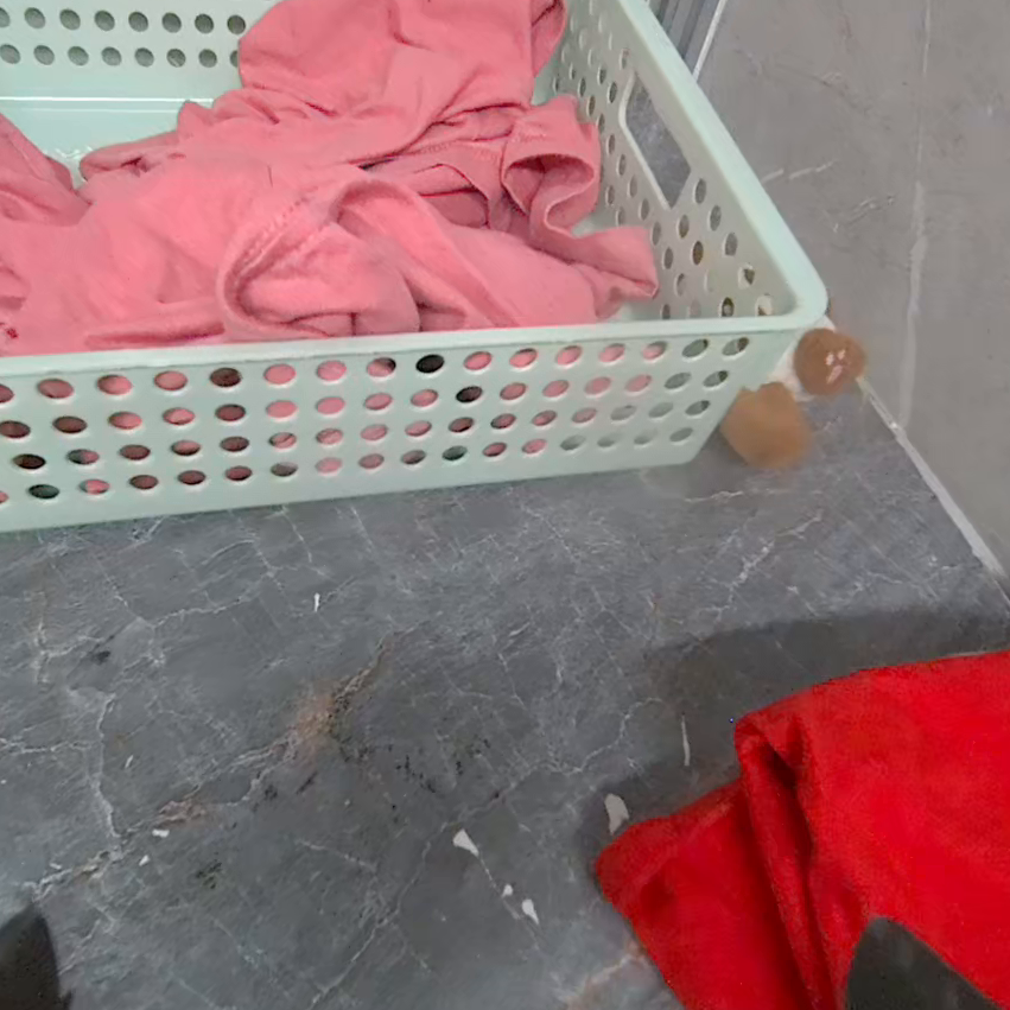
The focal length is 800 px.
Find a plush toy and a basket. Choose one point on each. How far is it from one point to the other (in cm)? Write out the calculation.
Plush toy: at (764, 427), depth ≈ 30.2 cm
Basket: at (76, 7), depth ≈ 35.9 cm
Offset across the image ≈ 34.1 cm
Depth offset = 35.9 - 30.2 = 5.7 cm
Total distance = √(offset across the image² + depth offset²) = √(34.1² + 5.7²) = 34.6 cm
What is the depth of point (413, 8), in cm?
36.4
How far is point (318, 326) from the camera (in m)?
0.219
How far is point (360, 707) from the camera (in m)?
0.248
